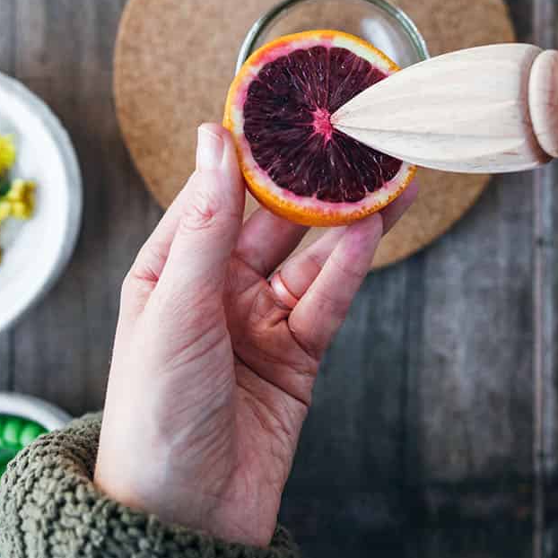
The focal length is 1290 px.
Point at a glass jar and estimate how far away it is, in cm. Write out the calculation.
Pixel: (344, 19)
Edge pixels: (260, 16), (419, 30)
Span in the image = √((419 - 260)² + (30 - 16)²) = 160 px
Physical span ≈ 7.2 cm
Depth = focal length × physical span / span in the image = 1290 × 7.2 / 160 = 58.0 cm
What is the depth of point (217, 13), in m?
0.603
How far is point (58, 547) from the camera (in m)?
0.458
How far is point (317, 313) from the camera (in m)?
0.551
